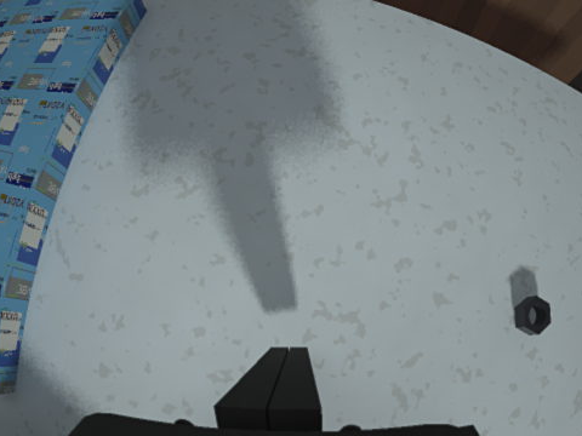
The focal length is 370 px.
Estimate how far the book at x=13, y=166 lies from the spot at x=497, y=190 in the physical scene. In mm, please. 239 mm.
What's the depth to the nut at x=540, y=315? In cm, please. 14.0 cm.
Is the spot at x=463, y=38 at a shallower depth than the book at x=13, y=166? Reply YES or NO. NO.
